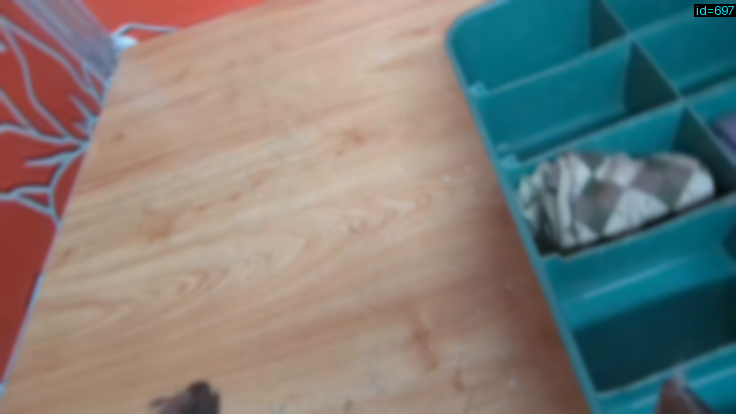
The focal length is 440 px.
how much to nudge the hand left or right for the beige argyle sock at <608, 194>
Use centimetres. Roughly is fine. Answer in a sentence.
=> That's 10 centimeters to the right.
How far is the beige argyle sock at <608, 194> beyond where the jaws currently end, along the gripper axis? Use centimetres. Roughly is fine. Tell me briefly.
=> Something like 15 centimeters.
